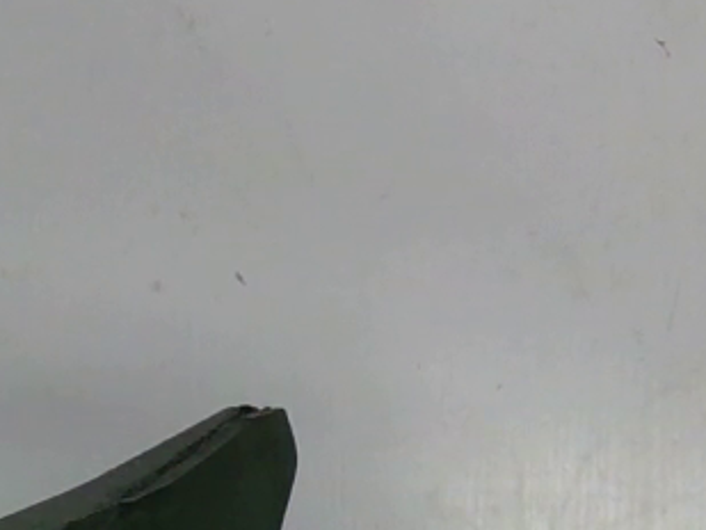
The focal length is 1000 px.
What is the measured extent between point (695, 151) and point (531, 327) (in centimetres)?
12.5

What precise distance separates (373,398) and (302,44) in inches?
6.80

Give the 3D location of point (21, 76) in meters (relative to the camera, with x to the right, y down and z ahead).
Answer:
(-0.145, -0.084, 0.493)

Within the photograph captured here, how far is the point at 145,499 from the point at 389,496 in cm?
35.3

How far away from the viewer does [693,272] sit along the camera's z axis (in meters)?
0.469

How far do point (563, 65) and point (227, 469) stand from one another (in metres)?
0.400

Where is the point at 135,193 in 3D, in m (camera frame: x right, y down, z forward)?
(-0.094, -0.032, 0.481)

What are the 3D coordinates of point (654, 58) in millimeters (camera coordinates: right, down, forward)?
(153, -106, 492)

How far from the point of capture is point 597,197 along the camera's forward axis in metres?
0.478

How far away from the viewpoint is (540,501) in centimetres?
44.9

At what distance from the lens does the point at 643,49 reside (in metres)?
0.493

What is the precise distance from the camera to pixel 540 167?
481 mm

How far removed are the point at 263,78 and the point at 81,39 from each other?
83 millimetres

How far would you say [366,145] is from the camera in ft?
1.589

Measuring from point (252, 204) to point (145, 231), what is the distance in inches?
1.90

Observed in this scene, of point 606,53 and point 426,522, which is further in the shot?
point 606,53

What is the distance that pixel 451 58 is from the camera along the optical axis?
19.41 inches

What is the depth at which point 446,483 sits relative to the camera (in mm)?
451

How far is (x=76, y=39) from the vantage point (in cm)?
49.6
